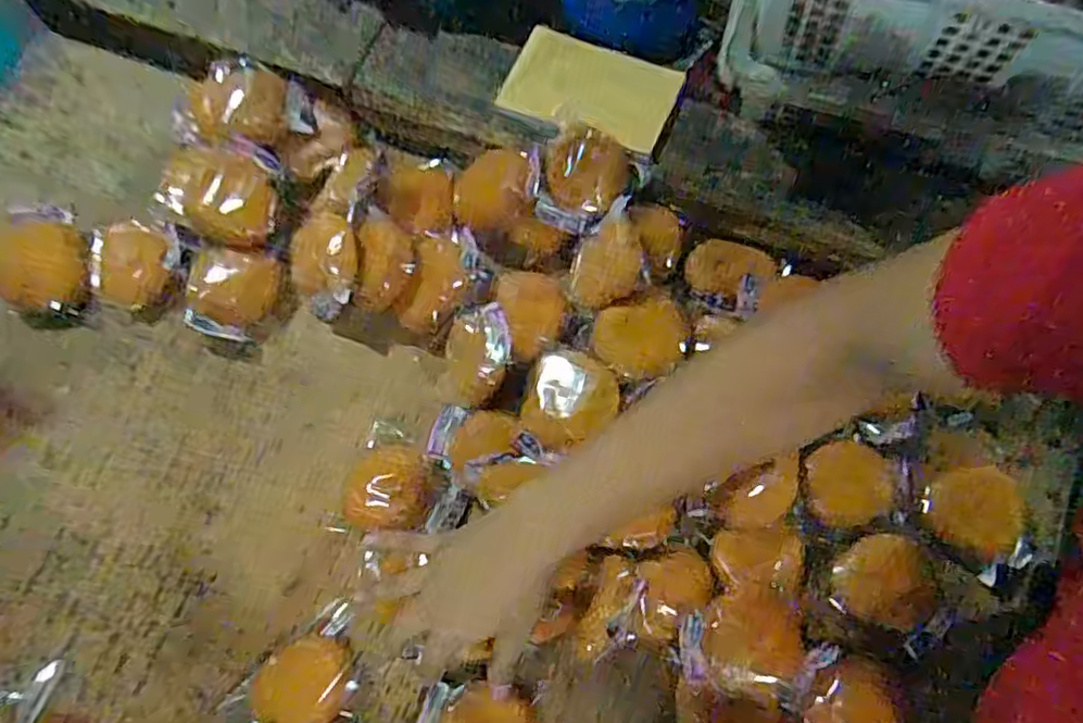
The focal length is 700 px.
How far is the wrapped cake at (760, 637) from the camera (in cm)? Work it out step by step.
Endpoints: (680, 650), (822, 650)
True span ≈ 11.7 cm
Span in the image = 822 - 680 = 142 px
Depth = focal length × true span / span in the image = 700 × 11.7 / 142 = 57.7 cm
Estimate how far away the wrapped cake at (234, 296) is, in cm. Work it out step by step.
Endpoints: (184, 295), (283, 295)
True span ≈ 9.8 cm
Span in the image = 283 - 184 = 99 px
Depth = focal length × true span / span in the image = 700 × 9.8 / 99 = 69.3 cm
